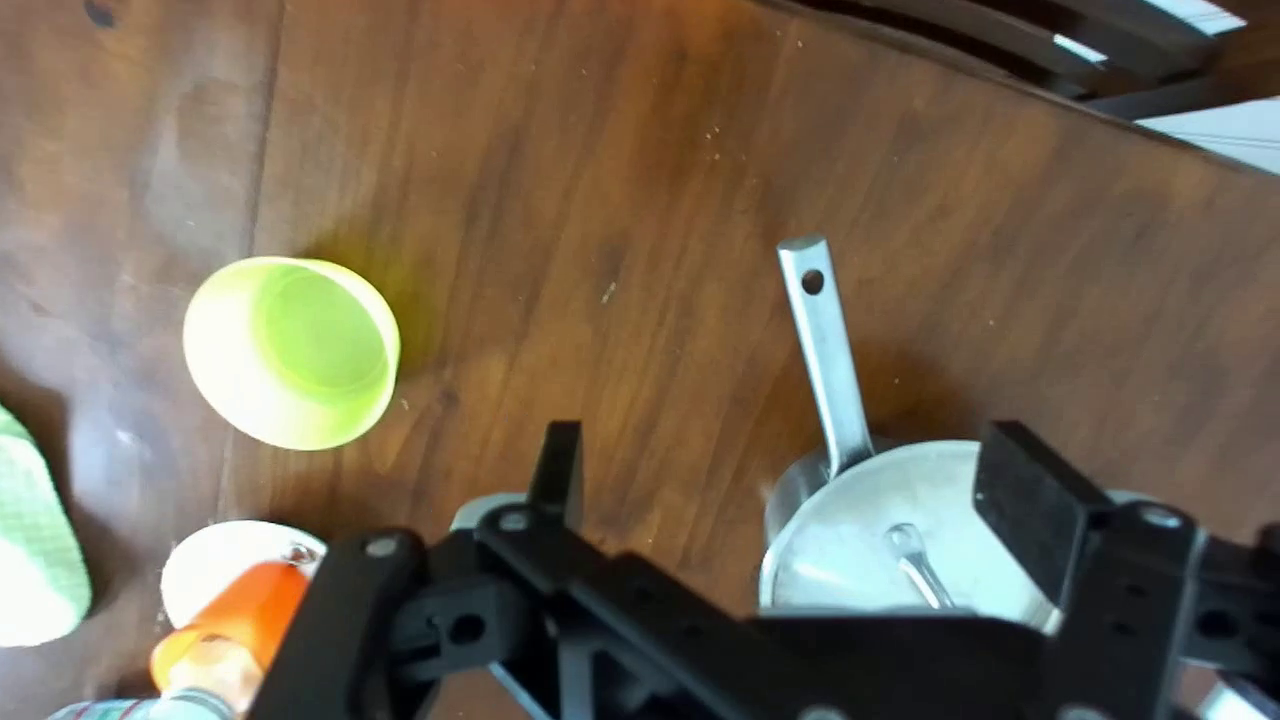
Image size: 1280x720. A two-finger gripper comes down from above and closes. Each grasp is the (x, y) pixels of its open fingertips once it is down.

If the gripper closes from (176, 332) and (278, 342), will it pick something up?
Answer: Yes

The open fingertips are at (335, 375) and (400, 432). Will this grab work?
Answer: Yes

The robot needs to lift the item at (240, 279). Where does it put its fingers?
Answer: [[315, 376], [332, 457]]

